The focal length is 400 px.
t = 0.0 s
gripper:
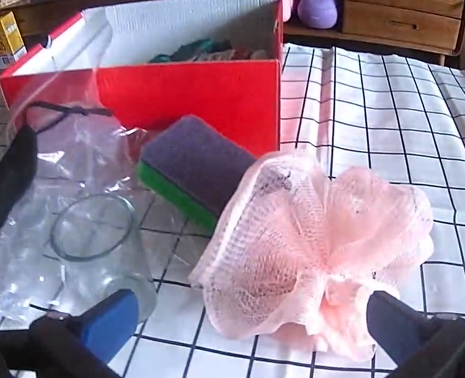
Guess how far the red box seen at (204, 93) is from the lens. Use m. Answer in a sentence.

The camera is 0.330 metres from the red box seen at (204, 93).

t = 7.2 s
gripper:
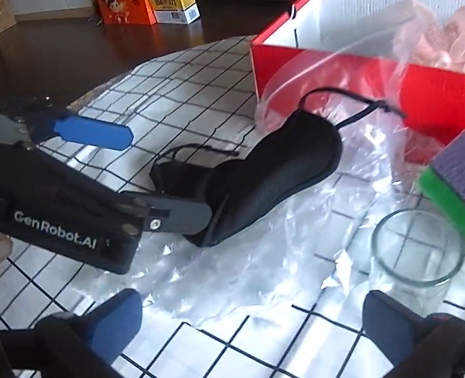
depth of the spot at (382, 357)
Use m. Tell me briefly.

Maybe 0.228 metres.

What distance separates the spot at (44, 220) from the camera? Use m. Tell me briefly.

Estimated at 0.141 metres.

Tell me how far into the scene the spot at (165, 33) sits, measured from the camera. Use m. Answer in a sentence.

Its depth is about 2.124 metres.

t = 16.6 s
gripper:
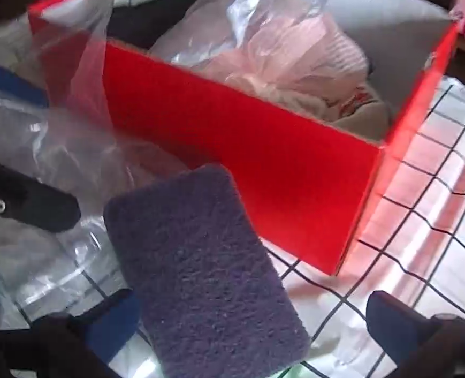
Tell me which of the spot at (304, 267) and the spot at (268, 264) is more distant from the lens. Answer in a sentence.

That's the spot at (304, 267).

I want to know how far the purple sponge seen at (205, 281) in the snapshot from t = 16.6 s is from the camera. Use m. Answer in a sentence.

I'd estimate 0.181 metres.

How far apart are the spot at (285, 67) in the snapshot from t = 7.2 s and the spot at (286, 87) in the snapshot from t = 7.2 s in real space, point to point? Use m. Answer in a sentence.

My estimate is 0.017 metres.

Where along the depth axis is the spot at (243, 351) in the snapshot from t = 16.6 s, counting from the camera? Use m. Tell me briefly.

About 0.170 metres.

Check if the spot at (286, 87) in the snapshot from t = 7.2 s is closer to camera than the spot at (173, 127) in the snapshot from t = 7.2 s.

yes

